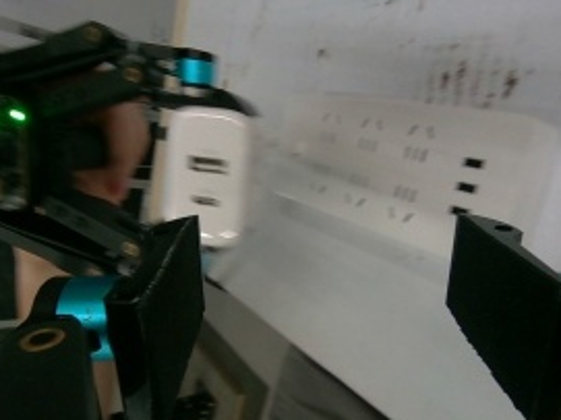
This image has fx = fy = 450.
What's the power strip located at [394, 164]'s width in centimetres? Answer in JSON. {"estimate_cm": 8.8}
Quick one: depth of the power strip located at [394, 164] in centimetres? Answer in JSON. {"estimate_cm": 29.6}
